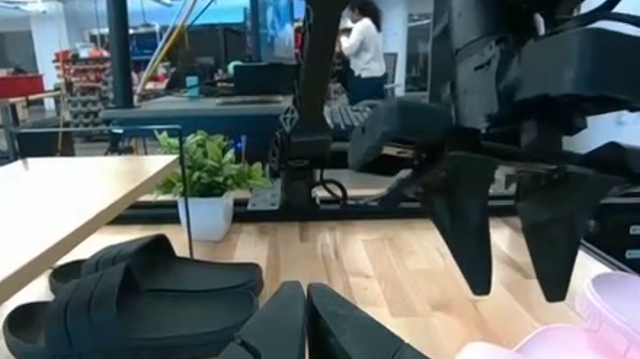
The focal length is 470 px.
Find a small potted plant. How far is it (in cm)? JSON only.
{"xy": [220, 176], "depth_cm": 68.6}
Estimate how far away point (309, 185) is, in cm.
77.5
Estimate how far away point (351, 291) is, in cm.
54.5
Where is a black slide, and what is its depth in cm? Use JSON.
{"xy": [109, 324], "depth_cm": 43.1}
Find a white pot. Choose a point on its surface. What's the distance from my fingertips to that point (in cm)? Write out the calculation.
Where the fingertips would meet: at (305, 302), depth ≈ 11.0 cm
White pot: at (210, 208), depth ≈ 69.2 cm
Forward = object depth − fingertip depth = 69.2 − 11.0 = 58.2 cm
Right of the fingertips ≈ -8.5 cm
Down from the fingertips ≈ -3.6 cm
Total distance = √(forward² + right² + down²) = √(58.2² + (-8.5)² + (-3.6)²) = 58.9 cm
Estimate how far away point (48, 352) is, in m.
0.427
